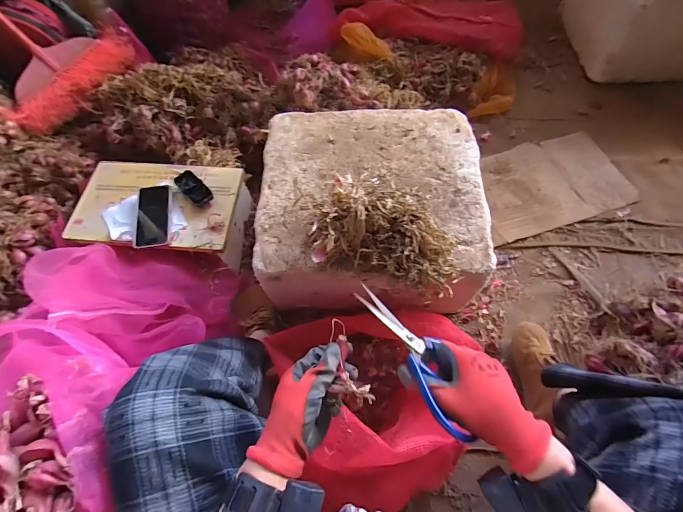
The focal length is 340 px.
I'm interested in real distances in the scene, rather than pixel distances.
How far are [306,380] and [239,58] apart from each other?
4.003ft

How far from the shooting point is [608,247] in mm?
934

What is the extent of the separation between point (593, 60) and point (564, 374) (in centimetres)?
122.4

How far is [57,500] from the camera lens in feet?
1.172

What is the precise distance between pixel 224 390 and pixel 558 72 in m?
1.615

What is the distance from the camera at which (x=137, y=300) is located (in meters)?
0.726

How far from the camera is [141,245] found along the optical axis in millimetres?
771

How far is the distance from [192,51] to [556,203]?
1.286 metres

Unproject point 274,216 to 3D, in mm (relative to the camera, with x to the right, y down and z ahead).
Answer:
(-130, -77, 651)

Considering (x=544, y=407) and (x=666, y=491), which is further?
(x=544, y=407)

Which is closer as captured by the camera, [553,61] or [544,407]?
[544,407]

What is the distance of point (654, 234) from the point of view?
37.28 inches

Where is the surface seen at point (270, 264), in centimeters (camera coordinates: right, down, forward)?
(-13.1, 1.6, 62.0)

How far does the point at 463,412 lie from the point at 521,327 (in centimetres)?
53.4

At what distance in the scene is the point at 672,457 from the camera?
32.0cm

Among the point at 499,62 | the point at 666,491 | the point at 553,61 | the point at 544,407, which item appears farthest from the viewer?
the point at 553,61

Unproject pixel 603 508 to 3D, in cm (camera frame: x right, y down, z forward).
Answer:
(22.2, 21.3, 28.5)

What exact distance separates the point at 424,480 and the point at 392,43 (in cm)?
130.4

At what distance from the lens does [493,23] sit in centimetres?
115.5

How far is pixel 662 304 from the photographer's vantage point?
762 mm

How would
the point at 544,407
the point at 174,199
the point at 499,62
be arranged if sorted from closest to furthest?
the point at 544,407 < the point at 174,199 < the point at 499,62

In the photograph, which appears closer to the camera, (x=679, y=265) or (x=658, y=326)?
(x=658, y=326)

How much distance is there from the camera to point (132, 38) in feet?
3.622
